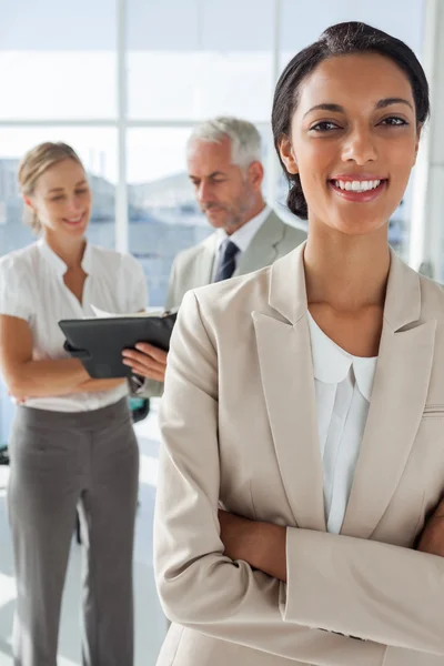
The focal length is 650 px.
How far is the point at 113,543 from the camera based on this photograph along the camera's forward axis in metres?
2.30

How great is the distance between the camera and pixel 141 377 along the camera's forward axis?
2.10 meters

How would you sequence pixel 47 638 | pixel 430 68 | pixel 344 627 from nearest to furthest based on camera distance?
pixel 344 627 → pixel 47 638 → pixel 430 68

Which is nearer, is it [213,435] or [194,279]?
[213,435]

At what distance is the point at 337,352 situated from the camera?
103 centimetres

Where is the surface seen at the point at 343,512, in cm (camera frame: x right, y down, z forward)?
(19, 28, 101)

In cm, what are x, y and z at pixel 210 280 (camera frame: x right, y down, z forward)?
(-4, -18, 223)

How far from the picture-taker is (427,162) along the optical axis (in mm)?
6977

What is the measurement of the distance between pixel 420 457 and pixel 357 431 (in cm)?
10

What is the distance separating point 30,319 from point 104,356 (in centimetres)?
41

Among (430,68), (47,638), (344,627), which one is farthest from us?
(430,68)

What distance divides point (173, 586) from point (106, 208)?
277 inches

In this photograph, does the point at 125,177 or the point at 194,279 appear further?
the point at 125,177

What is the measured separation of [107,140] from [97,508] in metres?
5.87

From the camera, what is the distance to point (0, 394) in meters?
5.97

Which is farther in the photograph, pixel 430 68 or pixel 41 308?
pixel 430 68

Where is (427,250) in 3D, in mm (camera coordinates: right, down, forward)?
(2268, -911, 7207)

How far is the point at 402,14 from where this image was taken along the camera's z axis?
686 centimetres

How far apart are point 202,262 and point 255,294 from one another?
3.98ft

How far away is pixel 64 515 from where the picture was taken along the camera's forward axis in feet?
7.15

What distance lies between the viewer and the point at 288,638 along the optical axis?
100 cm

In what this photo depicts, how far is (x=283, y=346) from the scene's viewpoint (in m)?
1.03

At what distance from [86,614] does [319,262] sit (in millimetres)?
1802
